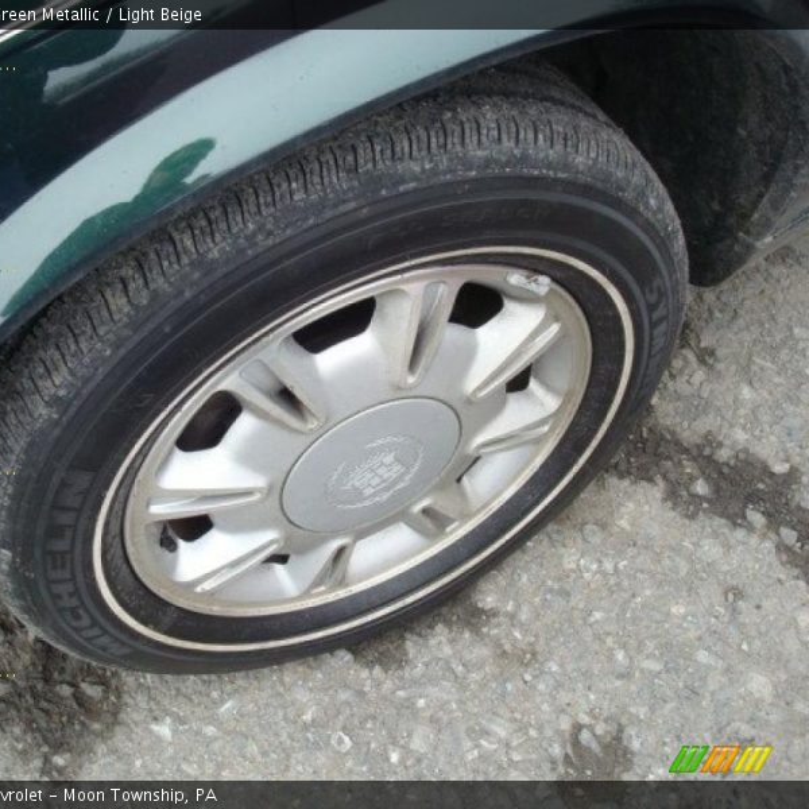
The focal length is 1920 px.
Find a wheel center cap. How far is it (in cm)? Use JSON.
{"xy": [371, 465], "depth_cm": 163.1}
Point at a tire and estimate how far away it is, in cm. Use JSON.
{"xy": [259, 287], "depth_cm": 139.7}
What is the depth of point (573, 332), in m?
1.606
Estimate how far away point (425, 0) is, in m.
1.329
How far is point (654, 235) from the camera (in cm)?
153.4
